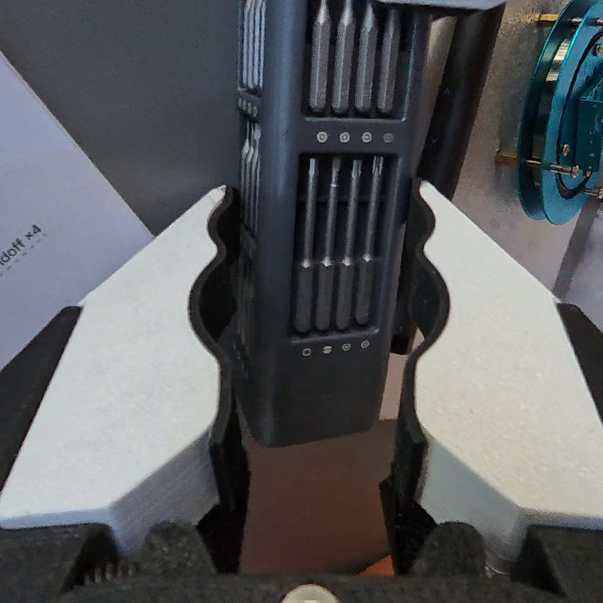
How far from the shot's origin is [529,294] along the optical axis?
0.094 meters

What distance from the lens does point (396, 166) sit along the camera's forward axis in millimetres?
129

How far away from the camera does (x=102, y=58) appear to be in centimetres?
11.6

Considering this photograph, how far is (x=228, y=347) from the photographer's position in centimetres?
16.9

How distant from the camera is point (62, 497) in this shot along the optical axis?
69 mm

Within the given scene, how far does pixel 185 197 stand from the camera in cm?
14.6

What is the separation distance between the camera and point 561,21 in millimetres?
235

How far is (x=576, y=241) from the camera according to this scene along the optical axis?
0.443 metres
